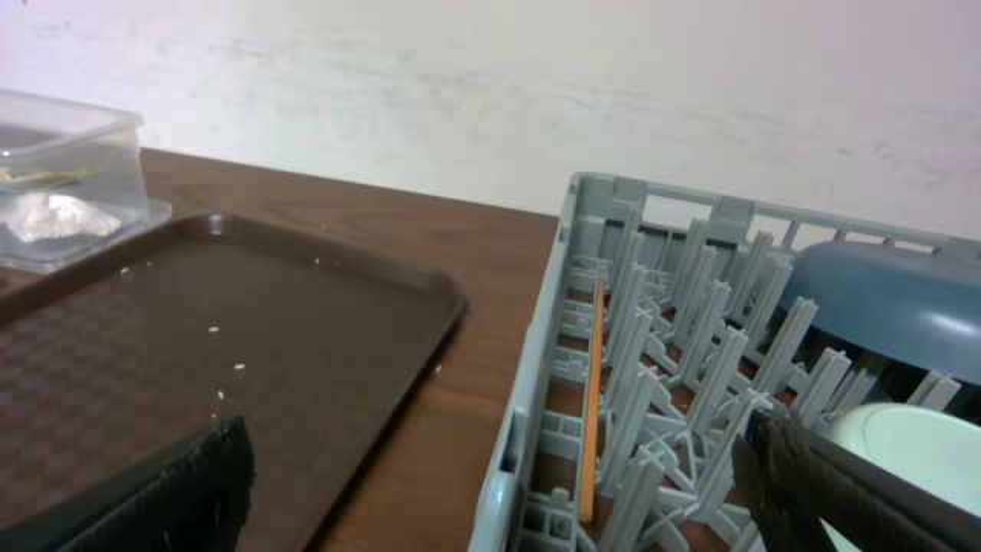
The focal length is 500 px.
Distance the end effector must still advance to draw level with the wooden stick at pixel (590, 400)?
about 7.1 inches
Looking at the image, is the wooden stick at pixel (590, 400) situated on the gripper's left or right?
right
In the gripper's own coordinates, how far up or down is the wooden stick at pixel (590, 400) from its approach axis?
5.2 inches down
